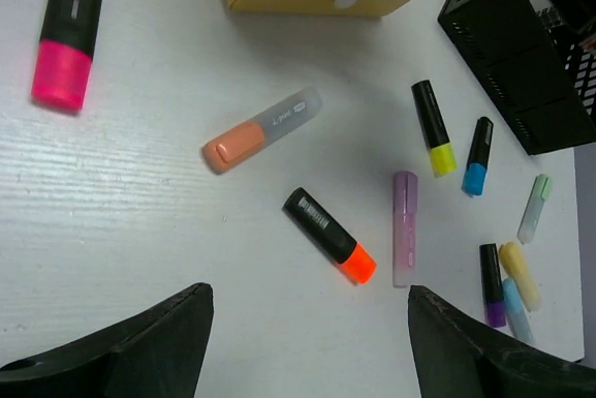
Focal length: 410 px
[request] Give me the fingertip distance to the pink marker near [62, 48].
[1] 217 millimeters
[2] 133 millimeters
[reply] 1
